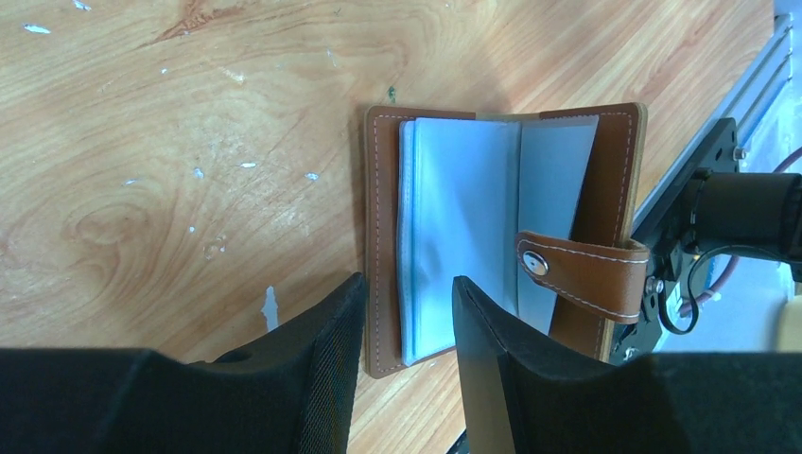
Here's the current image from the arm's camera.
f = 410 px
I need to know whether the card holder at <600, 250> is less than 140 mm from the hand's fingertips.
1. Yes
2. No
1.
